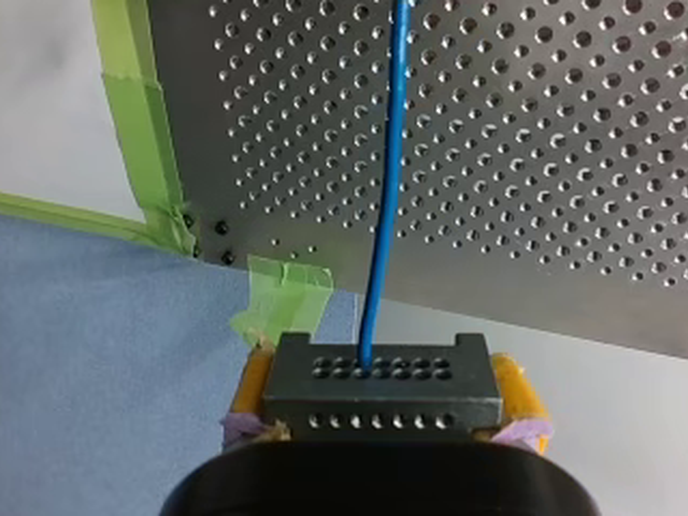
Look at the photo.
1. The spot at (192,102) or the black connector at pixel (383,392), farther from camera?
the spot at (192,102)
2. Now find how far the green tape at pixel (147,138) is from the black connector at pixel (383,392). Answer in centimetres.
40.6 centimetres
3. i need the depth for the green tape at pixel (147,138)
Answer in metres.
0.471 metres
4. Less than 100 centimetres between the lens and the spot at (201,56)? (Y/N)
Y
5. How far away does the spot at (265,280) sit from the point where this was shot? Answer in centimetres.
53.0 centimetres
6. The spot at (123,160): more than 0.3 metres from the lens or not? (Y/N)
Y
